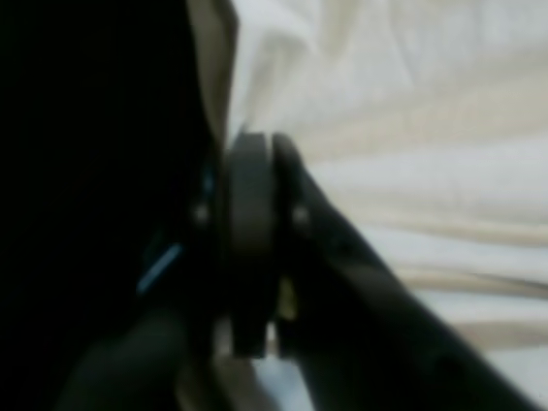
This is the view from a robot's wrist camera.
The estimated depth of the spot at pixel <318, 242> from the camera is 8.5 cm.
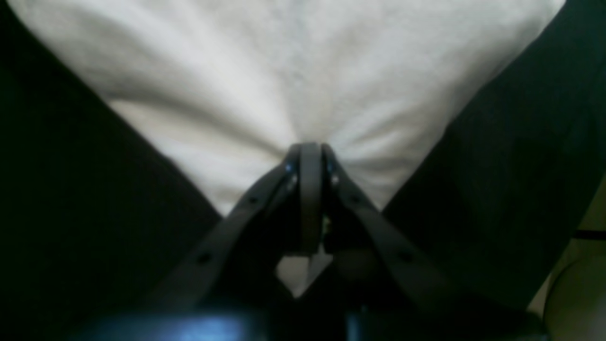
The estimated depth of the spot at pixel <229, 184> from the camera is 11.9 cm.
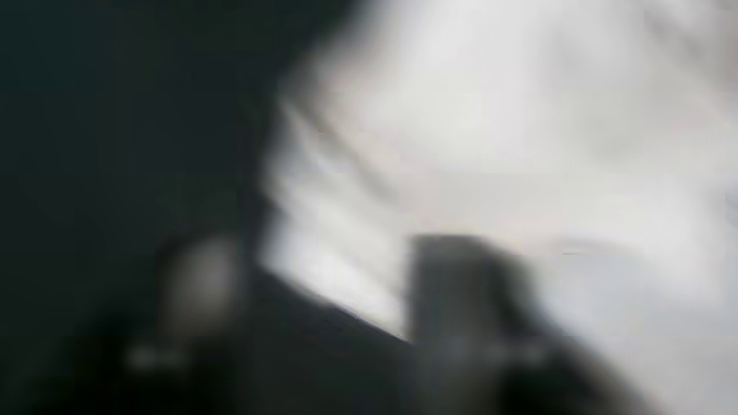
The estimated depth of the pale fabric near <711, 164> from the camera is 16.5 cm.
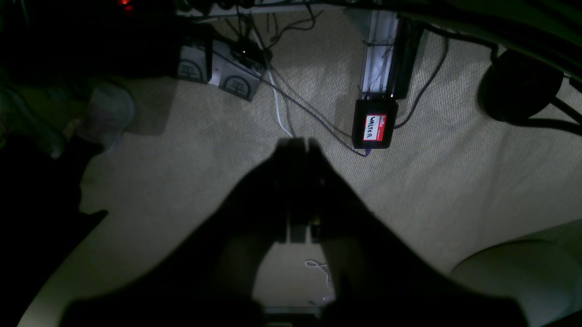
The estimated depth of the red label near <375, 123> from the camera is 63.9 cm.
